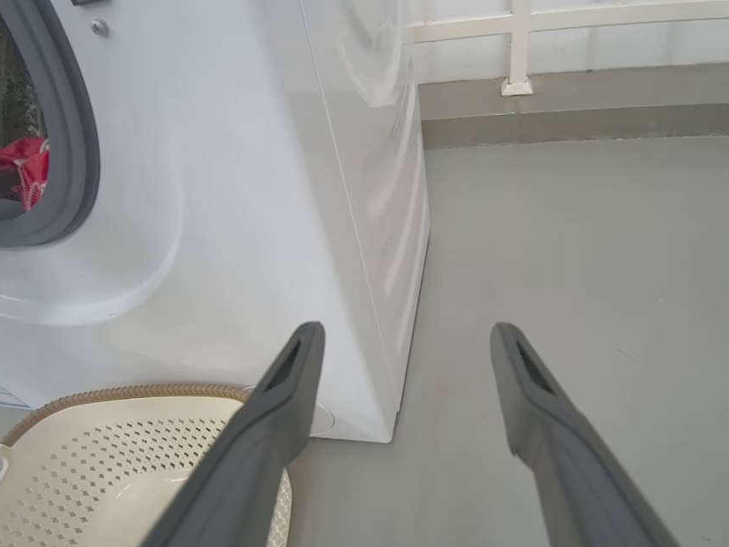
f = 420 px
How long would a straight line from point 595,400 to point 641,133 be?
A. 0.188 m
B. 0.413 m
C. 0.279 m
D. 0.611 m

D

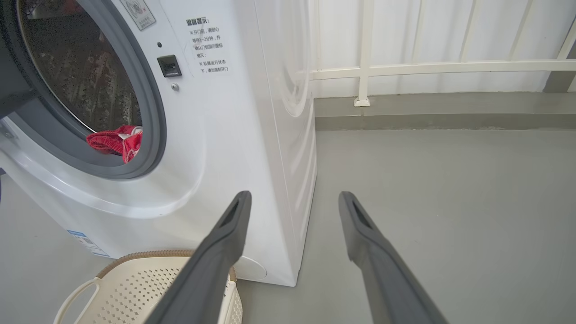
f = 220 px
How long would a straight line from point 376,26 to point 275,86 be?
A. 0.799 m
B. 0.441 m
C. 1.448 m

A

